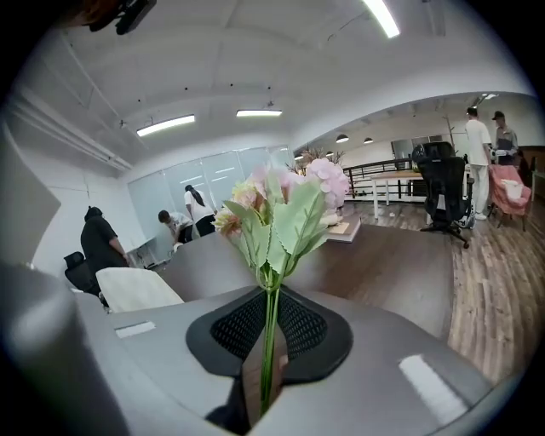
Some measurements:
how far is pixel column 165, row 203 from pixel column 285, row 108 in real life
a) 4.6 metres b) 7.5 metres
a
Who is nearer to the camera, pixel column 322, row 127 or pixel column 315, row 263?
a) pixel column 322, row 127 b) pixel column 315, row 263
b
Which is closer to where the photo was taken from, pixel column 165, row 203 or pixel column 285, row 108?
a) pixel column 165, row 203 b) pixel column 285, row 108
a
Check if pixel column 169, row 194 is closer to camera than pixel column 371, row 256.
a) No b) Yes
a
